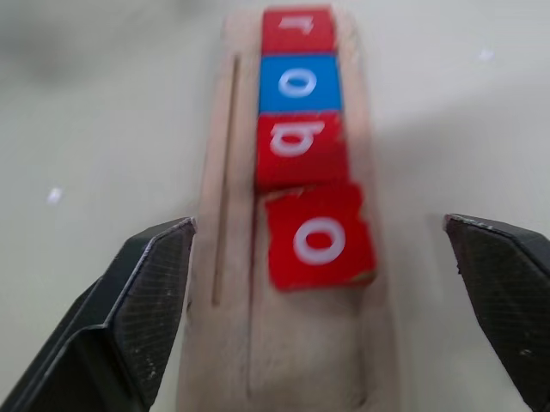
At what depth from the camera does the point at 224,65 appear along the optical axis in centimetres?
14.3

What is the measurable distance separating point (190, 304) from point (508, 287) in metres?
0.08

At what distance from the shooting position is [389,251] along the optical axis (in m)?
0.11

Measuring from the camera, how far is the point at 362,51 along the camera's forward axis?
14.9cm

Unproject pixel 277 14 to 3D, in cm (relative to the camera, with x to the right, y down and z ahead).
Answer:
(0.3, -8.5, 14.9)

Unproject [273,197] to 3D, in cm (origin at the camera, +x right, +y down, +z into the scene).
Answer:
(0.1, -0.2, 11.0)

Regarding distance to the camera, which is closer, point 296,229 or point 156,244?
point 156,244

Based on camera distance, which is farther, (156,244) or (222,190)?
(222,190)

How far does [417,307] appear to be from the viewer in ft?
0.33

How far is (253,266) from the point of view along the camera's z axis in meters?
0.11

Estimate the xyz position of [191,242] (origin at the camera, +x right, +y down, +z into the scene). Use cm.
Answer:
(-2.4, 1.1, 10.3)

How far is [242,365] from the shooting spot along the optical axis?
0.09m

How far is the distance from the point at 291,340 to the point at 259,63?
0.11 metres

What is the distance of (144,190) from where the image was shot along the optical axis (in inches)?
4.69

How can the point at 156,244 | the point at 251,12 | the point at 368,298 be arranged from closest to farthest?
the point at 156,244
the point at 368,298
the point at 251,12

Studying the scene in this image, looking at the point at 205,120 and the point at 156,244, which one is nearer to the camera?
the point at 156,244

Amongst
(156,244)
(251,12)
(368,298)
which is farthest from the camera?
(251,12)

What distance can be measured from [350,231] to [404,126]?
57 mm

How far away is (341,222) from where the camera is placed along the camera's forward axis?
0.10 m

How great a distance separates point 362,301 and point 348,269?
0.01 m

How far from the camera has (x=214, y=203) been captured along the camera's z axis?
0.12m

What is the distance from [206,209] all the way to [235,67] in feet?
0.22
